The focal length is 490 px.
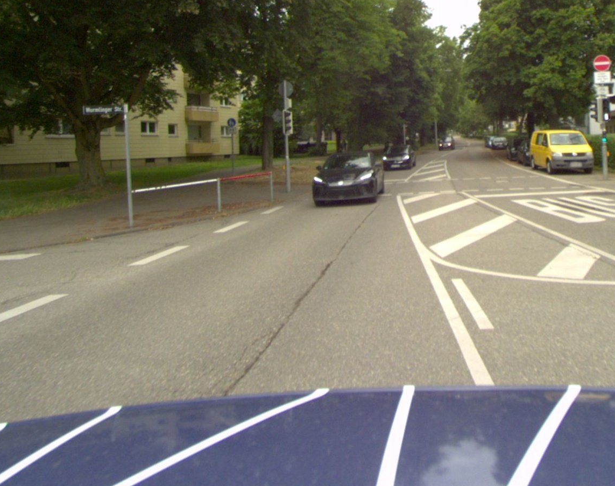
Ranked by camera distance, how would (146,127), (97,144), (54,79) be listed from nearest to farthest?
(54,79) → (97,144) → (146,127)

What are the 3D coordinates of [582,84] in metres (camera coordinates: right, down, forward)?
(19.90, -11.06, 31.01)

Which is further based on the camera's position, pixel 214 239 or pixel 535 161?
pixel 535 161

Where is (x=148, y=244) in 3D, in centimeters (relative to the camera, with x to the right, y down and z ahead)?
(-314, -7, 1136)

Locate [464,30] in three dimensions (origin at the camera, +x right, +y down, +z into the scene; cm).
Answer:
(1081, -1450, 3074)

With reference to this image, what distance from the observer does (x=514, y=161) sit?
30.1 meters

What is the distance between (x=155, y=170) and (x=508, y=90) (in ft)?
83.2

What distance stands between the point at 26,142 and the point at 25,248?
66.0 ft

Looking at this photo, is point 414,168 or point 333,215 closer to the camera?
point 333,215

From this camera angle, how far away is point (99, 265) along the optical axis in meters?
9.46

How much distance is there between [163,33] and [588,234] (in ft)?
45.0

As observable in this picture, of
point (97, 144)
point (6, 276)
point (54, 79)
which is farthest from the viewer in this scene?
point (97, 144)

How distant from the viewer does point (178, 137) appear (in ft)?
131

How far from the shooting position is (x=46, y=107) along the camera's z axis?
68.9 ft

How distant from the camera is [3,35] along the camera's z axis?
14.1 m

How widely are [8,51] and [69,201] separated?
640 centimetres

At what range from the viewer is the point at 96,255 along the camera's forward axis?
34.7ft

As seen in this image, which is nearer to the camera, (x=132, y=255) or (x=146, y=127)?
(x=132, y=255)

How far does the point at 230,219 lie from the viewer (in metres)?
14.3

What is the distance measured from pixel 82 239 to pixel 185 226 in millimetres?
2141

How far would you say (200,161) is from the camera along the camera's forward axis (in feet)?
134

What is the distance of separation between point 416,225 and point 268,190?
11.0 meters

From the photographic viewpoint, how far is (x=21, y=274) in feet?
30.6
